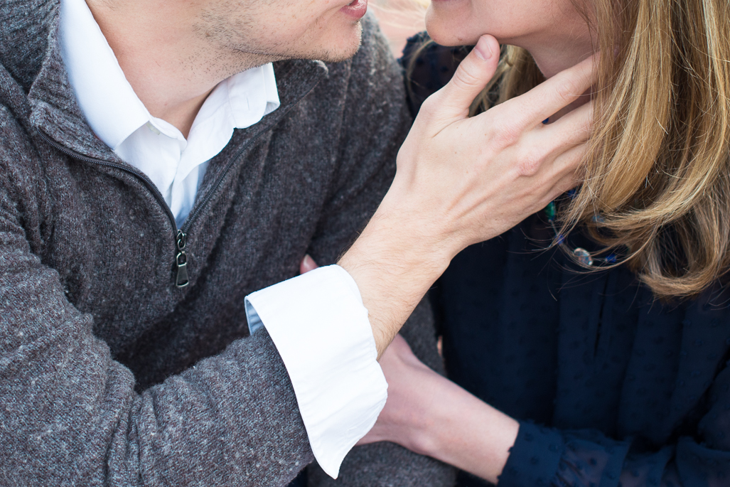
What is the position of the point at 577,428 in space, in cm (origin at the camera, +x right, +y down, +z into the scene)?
(35, 31, 211)

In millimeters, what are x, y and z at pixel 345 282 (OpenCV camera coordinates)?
(-27, 54, 1699)

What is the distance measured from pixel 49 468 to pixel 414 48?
1064 mm

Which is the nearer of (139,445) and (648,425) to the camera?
(139,445)

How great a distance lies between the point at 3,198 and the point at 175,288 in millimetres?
365

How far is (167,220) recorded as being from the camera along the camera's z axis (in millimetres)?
1829

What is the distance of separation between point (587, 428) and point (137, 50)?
977 millimetres

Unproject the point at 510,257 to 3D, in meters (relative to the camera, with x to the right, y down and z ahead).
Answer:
(0.24, 0.02, 2.03)

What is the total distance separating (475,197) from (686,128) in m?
0.34

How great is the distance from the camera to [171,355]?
2.01 meters

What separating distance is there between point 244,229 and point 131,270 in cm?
21

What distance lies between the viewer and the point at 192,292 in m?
1.97

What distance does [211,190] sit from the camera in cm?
188

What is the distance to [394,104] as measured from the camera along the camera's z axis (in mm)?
2145

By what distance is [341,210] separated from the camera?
2125 mm

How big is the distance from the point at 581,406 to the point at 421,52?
0.68 metres

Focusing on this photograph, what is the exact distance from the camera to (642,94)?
1769mm

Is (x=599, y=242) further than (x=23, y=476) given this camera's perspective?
Yes

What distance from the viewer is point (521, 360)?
2120 mm

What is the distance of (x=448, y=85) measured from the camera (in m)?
1.85
